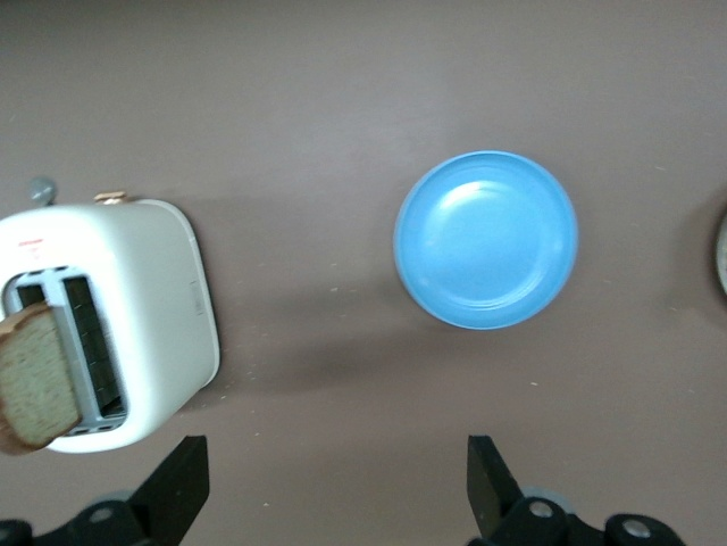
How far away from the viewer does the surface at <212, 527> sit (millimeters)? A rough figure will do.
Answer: 584 millimetres
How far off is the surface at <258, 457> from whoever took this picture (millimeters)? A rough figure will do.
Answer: 564 millimetres
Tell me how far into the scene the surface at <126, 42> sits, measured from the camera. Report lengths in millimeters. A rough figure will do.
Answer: 486 millimetres
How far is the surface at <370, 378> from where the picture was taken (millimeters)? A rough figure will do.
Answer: 541 millimetres
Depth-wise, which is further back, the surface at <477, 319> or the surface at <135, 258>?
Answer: the surface at <477, 319>
